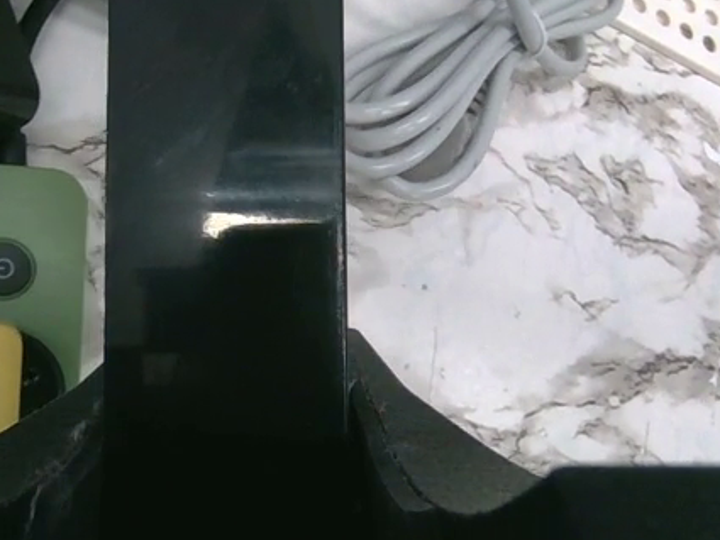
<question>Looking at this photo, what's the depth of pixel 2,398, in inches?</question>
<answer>6.0in or so.</answer>
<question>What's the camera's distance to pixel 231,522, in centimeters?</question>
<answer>Roughly 9.5cm.</answer>
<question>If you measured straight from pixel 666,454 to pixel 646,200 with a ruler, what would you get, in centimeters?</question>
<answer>11.3cm or so.</answer>
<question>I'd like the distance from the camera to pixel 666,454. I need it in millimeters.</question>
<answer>I'd say 337mm.</answer>
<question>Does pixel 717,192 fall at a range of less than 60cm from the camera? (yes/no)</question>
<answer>Yes.</answer>
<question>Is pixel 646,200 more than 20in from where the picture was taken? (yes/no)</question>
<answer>No.</answer>
